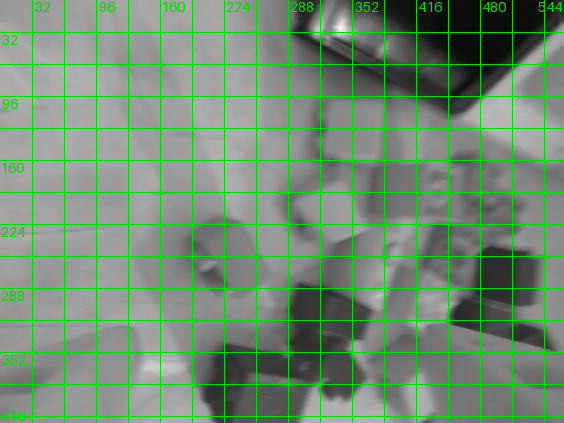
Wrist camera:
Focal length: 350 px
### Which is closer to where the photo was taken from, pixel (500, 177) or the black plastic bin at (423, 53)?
The black plastic bin at (423, 53).

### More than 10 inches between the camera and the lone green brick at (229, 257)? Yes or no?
No.

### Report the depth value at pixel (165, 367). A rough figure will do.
Approx. 7 inches.

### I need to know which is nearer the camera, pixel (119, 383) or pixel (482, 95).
Pixel (119, 383).

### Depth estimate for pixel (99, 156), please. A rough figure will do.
Approx. 6 inches.

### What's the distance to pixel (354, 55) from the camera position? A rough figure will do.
Approx. 7 inches.

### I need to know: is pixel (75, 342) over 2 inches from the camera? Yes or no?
Yes.

